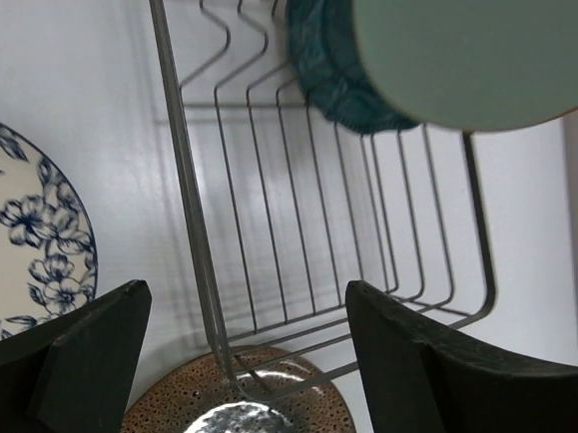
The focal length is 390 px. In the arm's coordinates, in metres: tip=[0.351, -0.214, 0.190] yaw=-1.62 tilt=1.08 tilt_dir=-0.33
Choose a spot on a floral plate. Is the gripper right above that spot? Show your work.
Floral plate: at (17, 249)
Going straight down, the gripper lands at: (153, 290)
Offset right in the image ~ -0.092 m
Offset up in the image ~ 0.027 m
Image right, in the arm's axes = (cos(yaw), sin(yaw)) = (cos(-1.62), sin(-1.62)) = (-0.049, -0.999)
Image up, in the arm's axes = (-sin(yaw), cos(yaw)) = (0.999, -0.049)
Move = offset right * image right + offset up * image up = -0.092 * (-0.049, -0.999) + 0.027 * (0.999, -0.049) = (0.031, 0.091) m
New position = tip + move = (0.351, -0.214) + (0.031, 0.091) = (0.382, -0.123) m
Length of the move = sqrt(0.031**2 + 0.091**2) = 0.096 m
Lined up (within 0.02 m)? 0.096 >= 0.02, so no
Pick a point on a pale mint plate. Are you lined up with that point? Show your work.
Pale mint plate: at (485, 65)
Going straight down, the gripper lands at: (153, 290)
Offset right in the image ~ 0.140 m
Offset up in the image ~ 0.121 m
Image right, in the arm's axes = (cos(yaw), sin(yaw)) = (cos(-1.62), sin(-1.62)) = (-0.049, -0.999)
Image up, in the arm's axes = (-sin(yaw), cos(yaw)) = (0.999, -0.049)
Move = offset right * image right + offset up * image up = 0.140 * (-0.049, -0.999) + 0.121 * (0.999, -0.049) = (0.114, -0.146) m
New position = tip + move = (0.351, -0.214) + (0.114, -0.146) = (0.465, -0.360) m
Length of the move = sqrt(0.114**2 + (-0.146)**2) = 0.185 m
Lined up (within 0.02 m)? 0.185 >= 0.02, so no
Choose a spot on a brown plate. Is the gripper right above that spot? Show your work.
Brown plate: at (191, 428)
Going straight down, the gripper lands at: (153, 290)
Offset right in the image ~ 0.031 m
Offset up in the image ~ -0.109 m
Image right, in the arm's axes = (cos(yaw), sin(yaw)) = (cos(-1.62), sin(-1.62)) = (-0.049, -0.999)
Image up, in the arm's axes = (-sin(yaw), cos(yaw)) = (0.999, -0.049)
Move = offset right * image right + offset up * image up = 0.031 * (-0.049, -0.999) + (-0.109) * (0.999, -0.049) = (-0.110, -0.026) m
New position = tip + move = (0.351, -0.214) + (-0.110, -0.026) = (0.241, -0.240) m
Length of the move = sqrt((-0.110)**2 + (-0.026)**2) = 0.113 m
Lined up (within 0.02 m)? 0.113 >= 0.02, so no
